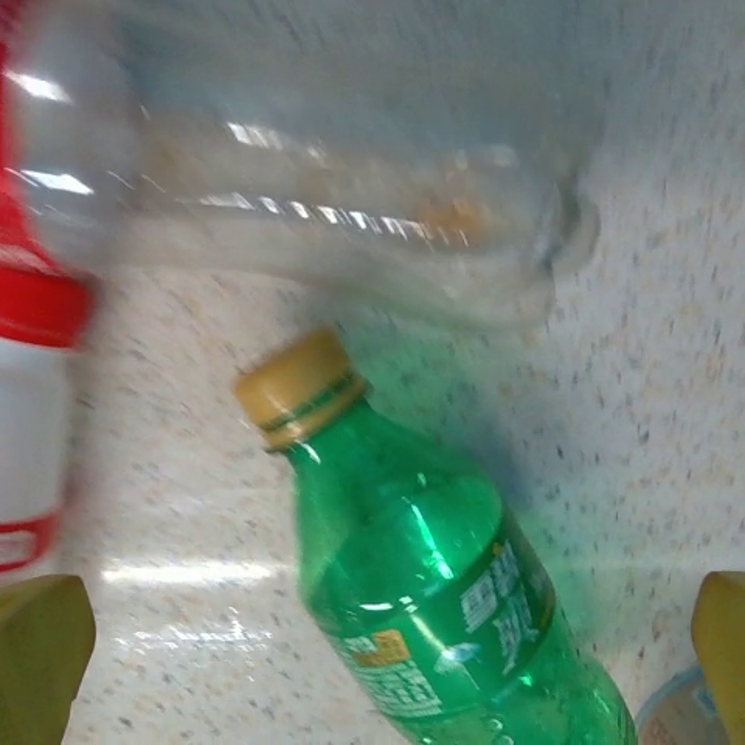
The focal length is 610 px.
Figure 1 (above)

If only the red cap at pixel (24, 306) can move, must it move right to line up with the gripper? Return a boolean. True
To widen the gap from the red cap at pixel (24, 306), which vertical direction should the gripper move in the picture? Down
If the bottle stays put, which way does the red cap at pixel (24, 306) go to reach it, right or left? Right
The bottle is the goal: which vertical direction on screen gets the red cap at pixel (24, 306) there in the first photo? Down
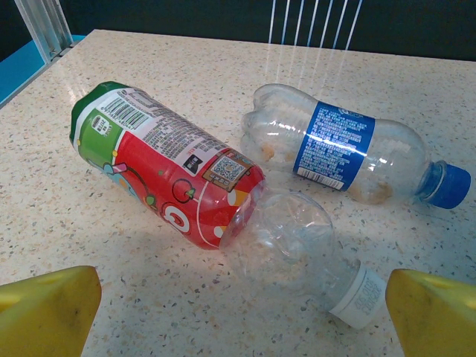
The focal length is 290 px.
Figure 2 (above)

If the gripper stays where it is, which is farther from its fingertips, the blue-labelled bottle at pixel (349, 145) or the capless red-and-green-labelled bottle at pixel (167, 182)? The blue-labelled bottle
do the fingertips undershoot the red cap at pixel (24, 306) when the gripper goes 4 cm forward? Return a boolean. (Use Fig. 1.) True
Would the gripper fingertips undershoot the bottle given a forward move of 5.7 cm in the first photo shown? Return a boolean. False
